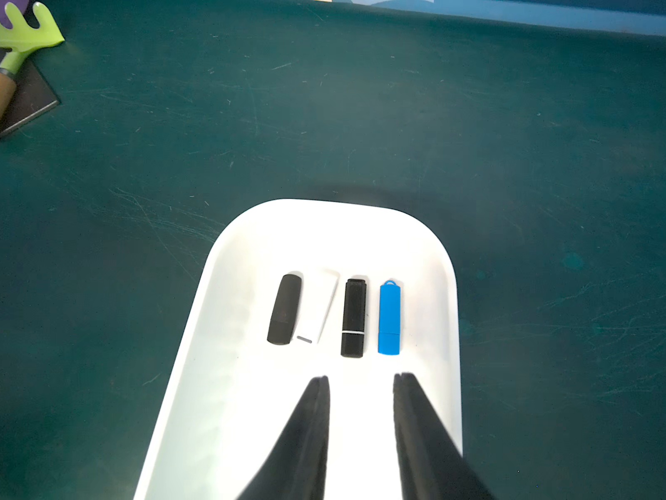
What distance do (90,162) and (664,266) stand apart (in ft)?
1.910

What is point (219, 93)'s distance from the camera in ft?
1.135

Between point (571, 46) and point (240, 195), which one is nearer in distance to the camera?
point (240, 195)

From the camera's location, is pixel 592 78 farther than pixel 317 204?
Yes

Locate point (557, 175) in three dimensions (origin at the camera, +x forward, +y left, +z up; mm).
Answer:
(277, -240, 74)

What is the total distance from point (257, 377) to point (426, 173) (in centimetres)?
23.9

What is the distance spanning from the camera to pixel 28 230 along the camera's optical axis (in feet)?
0.960

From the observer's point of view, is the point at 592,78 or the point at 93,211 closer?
the point at 93,211

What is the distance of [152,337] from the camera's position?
0.816ft

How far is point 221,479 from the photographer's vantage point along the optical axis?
208 millimetres

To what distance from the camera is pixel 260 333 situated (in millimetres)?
240

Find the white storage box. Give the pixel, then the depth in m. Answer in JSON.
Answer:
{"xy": [237, 389], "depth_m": 0.226}

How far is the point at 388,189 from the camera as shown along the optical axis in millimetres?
285

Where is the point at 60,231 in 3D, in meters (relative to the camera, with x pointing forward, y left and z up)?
(0.290, 0.261, 0.017)

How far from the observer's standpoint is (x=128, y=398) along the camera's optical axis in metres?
0.234

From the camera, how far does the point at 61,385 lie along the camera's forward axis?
0.241 m

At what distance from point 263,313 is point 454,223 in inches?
7.64

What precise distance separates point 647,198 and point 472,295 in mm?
217
